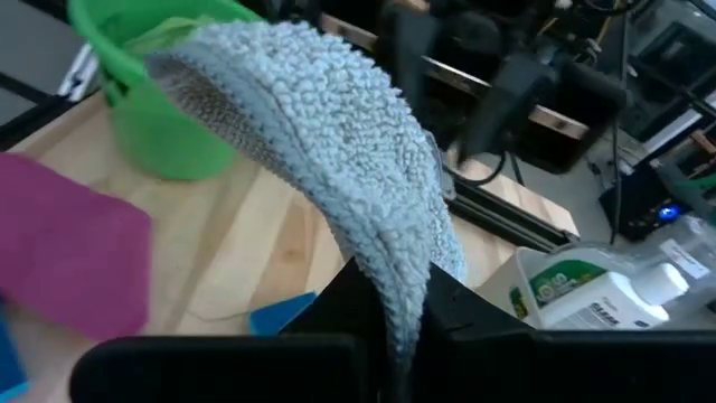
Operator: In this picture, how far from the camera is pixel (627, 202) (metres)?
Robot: 3.000 metres
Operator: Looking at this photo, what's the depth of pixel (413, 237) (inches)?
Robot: 3.1 inches
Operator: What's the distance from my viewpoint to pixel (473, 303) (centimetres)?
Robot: 6.7 centimetres
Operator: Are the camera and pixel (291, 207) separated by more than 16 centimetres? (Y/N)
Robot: Y
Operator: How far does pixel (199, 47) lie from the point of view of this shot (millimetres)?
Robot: 75 millimetres
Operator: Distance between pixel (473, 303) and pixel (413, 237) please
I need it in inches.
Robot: 0.7 inches
